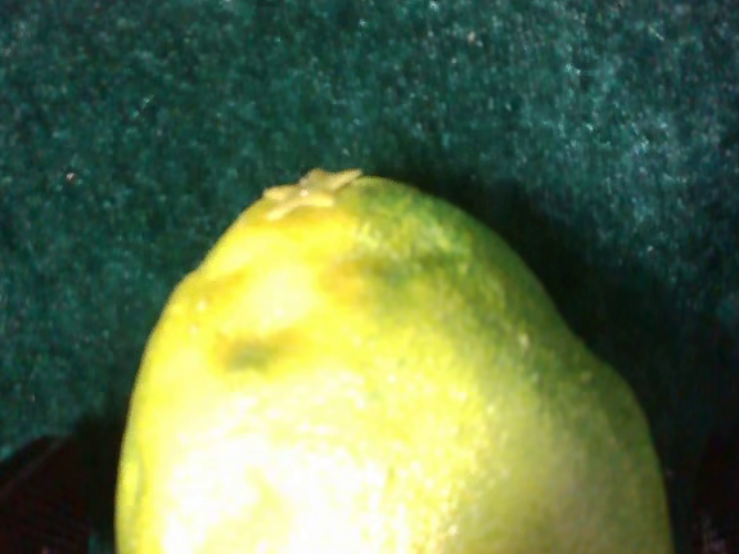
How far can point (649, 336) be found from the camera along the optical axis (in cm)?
11.9

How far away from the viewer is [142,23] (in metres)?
0.106

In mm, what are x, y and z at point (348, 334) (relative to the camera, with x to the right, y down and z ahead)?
(-2, 5, 74)

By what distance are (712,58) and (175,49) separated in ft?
0.240

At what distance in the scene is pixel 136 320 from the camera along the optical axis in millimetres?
118

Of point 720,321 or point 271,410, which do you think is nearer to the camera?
point 271,410

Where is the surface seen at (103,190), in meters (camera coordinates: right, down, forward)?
(-0.038, -0.012, 0.112)

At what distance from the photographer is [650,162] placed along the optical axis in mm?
112

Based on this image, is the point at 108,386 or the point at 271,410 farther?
the point at 108,386

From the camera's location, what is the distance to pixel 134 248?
0.376ft

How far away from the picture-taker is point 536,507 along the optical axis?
70 millimetres

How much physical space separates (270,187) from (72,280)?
33 millimetres

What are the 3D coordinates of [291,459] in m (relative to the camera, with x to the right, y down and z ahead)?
(-0.007, 0.017, 0.071)

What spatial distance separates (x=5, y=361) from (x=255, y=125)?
5.3 centimetres

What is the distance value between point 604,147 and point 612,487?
0.054m

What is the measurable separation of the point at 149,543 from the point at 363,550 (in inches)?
0.83

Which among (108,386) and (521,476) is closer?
(521,476)

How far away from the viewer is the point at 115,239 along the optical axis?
0.114 m

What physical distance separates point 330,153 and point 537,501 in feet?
0.195

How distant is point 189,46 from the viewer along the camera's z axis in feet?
0.351

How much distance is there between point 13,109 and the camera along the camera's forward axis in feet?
0.359
